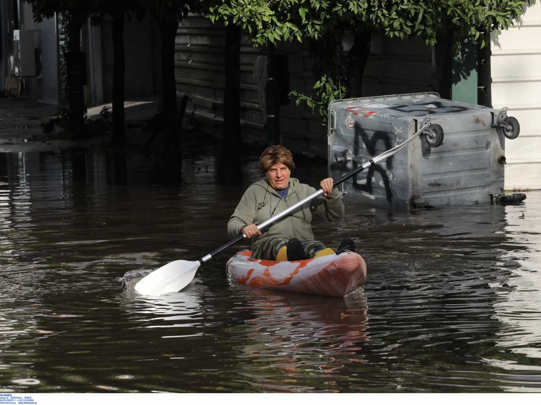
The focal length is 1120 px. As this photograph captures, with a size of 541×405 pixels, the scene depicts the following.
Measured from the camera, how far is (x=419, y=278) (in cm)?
915

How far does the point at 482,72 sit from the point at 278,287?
21.6 ft

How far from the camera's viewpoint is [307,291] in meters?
8.69

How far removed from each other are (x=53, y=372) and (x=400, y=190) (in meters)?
7.12

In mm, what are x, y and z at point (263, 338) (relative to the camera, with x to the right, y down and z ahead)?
(-47, 878, 7191)

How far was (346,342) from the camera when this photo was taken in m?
7.01

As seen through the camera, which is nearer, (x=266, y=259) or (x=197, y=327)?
(x=197, y=327)

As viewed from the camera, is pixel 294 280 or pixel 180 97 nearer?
pixel 294 280

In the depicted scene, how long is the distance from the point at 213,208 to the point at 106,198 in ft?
6.58

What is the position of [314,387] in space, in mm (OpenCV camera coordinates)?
(232, 977, 5918)

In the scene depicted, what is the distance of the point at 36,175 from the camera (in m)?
18.1

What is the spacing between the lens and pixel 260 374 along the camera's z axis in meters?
6.23

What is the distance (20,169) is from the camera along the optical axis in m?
18.9

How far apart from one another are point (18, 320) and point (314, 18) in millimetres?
6763

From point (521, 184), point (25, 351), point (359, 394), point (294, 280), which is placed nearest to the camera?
point (359, 394)

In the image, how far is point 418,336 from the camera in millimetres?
7057

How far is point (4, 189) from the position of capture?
16.2 metres

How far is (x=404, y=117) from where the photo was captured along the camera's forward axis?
12.6m

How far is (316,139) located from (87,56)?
1473 centimetres

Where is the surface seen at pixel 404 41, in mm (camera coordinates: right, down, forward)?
(1913, -2301, 15927)

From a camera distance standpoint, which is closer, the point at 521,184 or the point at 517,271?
the point at 517,271

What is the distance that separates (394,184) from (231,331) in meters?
5.88

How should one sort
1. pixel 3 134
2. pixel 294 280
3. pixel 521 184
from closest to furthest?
pixel 294 280 < pixel 521 184 < pixel 3 134
